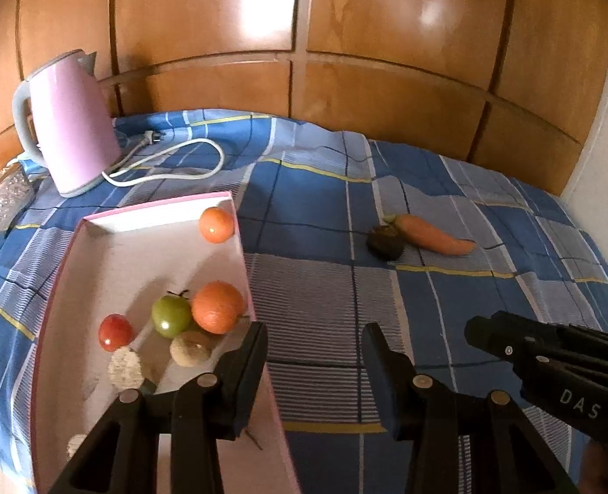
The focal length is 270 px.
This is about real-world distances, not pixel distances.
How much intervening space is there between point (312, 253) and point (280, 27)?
0.392m

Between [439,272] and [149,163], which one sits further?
[149,163]

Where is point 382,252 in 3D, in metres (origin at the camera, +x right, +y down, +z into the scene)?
(0.076, 0.005, 0.256)

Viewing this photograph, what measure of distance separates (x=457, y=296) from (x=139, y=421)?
0.876 ft

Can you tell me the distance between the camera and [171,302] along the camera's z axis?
0.171m

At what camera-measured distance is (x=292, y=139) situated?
428mm

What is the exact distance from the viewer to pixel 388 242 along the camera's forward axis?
10.11 inches

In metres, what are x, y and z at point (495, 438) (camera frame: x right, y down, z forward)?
(0.050, 0.050, 0.043)

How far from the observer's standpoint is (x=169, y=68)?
38.3 cm

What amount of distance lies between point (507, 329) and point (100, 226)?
1.232ft

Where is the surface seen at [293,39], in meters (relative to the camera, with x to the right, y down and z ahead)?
(-0.021, -0.358, 0.363)

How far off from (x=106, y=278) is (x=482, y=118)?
2.188 ft

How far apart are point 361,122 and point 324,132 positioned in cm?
10.4

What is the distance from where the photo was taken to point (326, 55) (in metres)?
0.382

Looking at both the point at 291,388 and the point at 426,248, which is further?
the point at 426,248

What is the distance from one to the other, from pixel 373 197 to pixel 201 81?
380 mm

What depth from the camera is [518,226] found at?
0.320 m

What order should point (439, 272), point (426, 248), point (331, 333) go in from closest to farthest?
point (331, 333) < point (439, 272) < point (426, 248)

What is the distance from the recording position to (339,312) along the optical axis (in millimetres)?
214

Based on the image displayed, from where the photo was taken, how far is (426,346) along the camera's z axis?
19.2 centimetres

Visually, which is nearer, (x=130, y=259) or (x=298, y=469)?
(x=298, y=469)

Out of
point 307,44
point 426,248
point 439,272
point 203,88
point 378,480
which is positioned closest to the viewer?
point 378,480

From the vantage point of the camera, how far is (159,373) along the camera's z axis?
158mm
